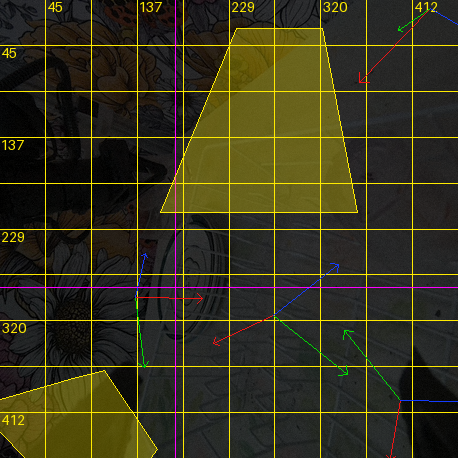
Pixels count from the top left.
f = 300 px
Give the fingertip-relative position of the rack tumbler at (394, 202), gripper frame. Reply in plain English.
8.1 cm to the right, 0.7 cm up and 10.4 cm forward in the gripper frame.

